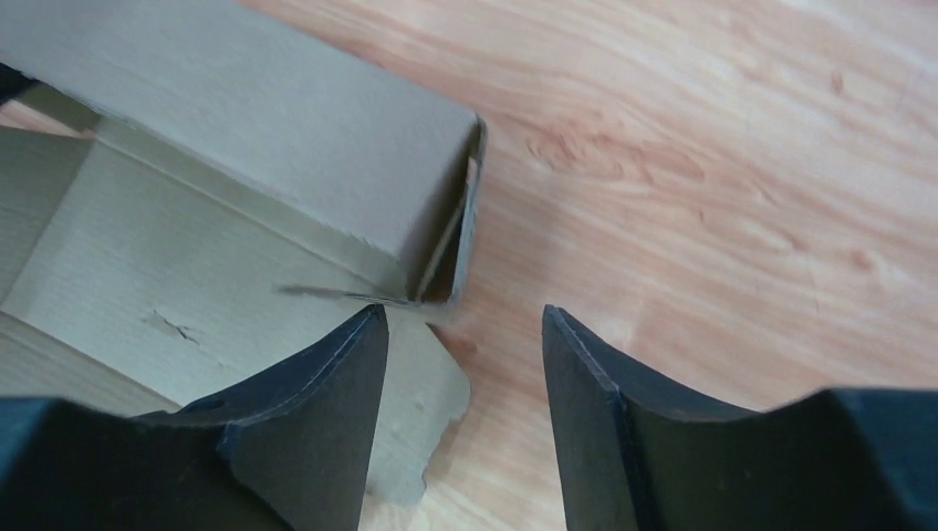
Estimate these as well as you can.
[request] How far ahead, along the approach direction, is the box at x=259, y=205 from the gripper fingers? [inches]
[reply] 3.2 inches
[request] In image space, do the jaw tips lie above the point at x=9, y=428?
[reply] yes
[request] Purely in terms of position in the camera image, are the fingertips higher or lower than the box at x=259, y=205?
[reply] lower
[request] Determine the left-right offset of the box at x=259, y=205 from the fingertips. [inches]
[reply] left by 3.6 inches
